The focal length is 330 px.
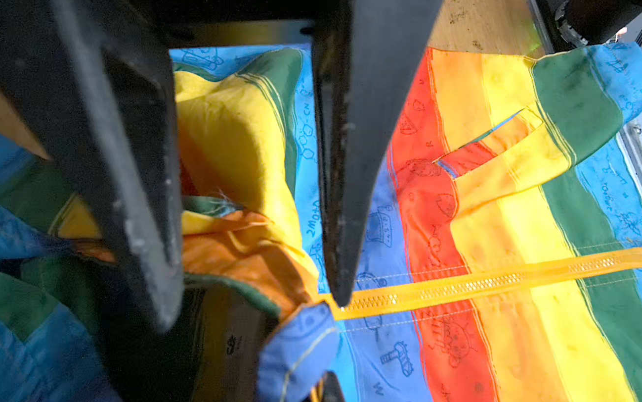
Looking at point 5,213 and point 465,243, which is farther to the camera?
point 465,243

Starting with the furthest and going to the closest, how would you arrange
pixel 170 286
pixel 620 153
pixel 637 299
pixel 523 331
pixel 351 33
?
pixel 620 153 → pixel 637 299 → pixel 523 331 → pixel 170 286 → pixel 351 33

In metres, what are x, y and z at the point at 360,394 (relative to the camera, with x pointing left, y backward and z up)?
(-0.025, -0.216, -0.116)

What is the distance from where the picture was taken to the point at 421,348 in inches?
9.50

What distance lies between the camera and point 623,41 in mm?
401

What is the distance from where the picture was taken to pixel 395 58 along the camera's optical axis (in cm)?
5.9

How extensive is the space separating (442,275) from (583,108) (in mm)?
233

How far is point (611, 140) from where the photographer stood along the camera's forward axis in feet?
1.227

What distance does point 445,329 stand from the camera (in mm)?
252

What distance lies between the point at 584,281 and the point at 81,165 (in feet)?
1.220

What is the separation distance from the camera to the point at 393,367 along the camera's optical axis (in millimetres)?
231

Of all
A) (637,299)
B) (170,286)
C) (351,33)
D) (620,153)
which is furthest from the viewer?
(620,153)

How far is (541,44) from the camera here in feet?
1.358

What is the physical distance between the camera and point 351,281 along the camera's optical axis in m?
0.090

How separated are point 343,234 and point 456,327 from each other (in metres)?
0.213

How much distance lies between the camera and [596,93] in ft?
1.138

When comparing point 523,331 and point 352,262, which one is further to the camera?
point 523,331

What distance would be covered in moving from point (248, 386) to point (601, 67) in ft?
1.409

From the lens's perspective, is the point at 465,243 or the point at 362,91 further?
the point at 465,243

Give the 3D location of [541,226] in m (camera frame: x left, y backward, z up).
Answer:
(-0.199, -0.311, -0.021)

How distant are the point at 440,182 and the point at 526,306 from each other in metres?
0.114

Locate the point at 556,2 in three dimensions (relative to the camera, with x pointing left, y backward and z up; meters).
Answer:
(-0.296, -0.431, 0.234)

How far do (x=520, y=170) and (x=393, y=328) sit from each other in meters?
0.191
